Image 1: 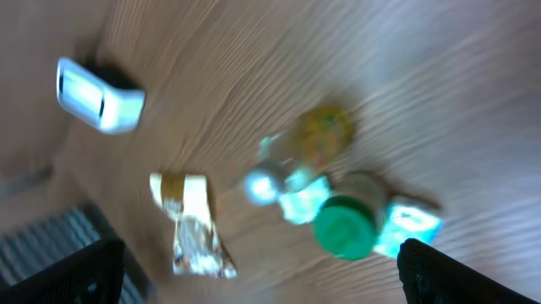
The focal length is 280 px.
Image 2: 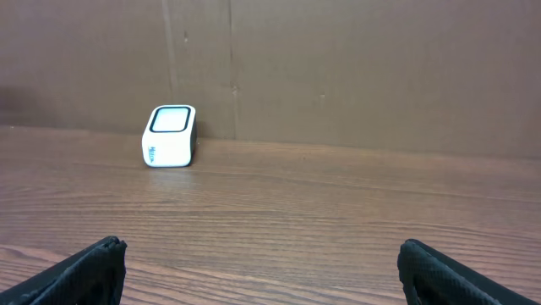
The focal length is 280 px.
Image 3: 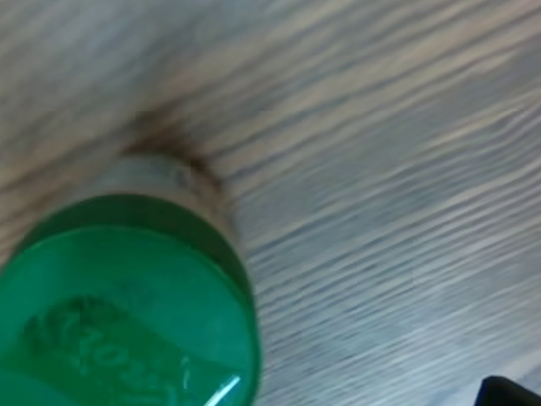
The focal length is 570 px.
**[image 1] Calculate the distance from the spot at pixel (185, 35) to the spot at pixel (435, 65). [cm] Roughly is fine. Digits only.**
33

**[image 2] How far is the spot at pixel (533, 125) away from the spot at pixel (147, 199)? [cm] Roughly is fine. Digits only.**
74

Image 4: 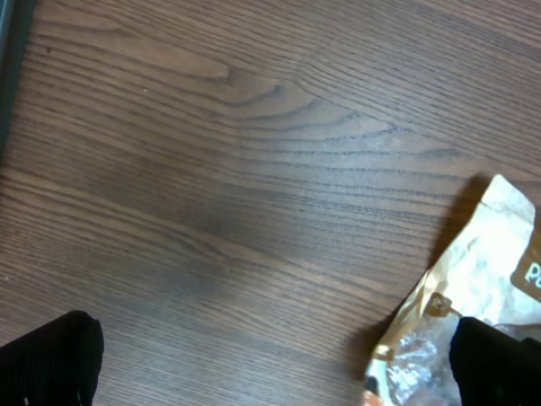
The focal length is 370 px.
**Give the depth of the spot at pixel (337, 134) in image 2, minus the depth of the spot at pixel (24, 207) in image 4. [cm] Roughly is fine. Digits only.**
34

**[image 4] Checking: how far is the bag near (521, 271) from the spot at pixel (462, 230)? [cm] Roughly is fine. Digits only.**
5

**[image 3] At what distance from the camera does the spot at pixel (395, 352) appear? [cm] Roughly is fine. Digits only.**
23

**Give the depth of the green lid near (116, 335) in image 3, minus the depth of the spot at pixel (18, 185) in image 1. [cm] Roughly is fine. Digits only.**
-84

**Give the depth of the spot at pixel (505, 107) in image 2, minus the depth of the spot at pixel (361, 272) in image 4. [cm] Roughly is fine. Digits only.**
25

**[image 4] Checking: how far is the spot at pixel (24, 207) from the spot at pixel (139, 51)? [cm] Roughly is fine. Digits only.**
15

